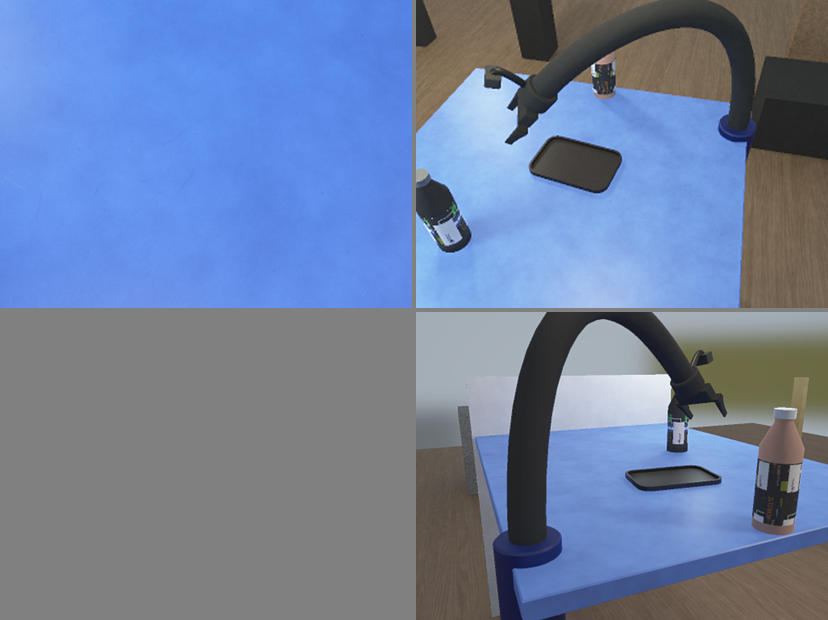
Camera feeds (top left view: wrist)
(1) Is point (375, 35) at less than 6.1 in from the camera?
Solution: No
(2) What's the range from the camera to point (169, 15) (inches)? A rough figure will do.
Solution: 12 in
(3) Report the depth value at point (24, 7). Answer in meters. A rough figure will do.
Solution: 0.29 m
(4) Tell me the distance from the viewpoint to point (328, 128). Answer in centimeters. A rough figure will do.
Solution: 29 cm
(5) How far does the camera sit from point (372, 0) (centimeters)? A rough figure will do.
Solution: 34 cm
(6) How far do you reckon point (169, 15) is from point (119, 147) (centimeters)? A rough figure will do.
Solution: 10 cm
